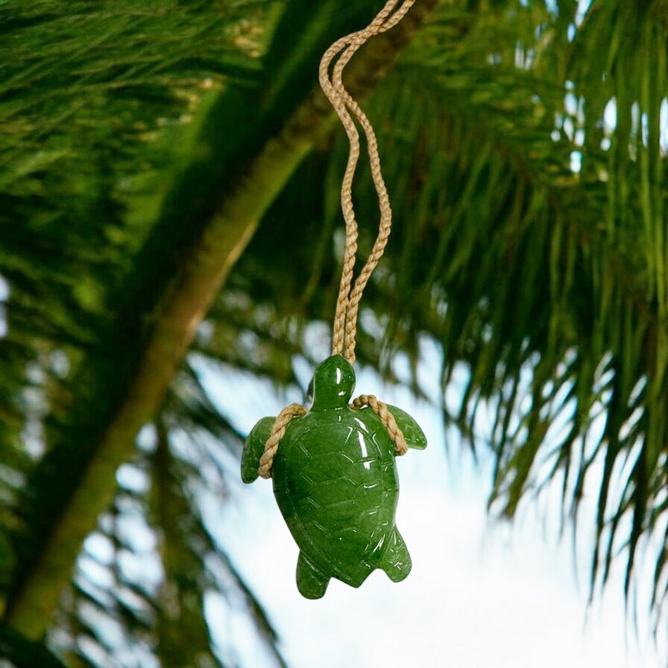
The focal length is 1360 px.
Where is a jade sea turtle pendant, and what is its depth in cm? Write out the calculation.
Location: (336, 483)
Edges: (321, 363), (351, 585)
Size in pixels = √((351 − 321)² + (585 − 363)²) = 224 px
Physical size ≈ 4.1 cm
Distance from the camera = focal length × physical size ÷ size in pixels = 1360 × 4.1 ÷ 224 = 24.9 cm
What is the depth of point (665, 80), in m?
0.322
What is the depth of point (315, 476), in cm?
24.5
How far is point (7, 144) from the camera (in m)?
0.286
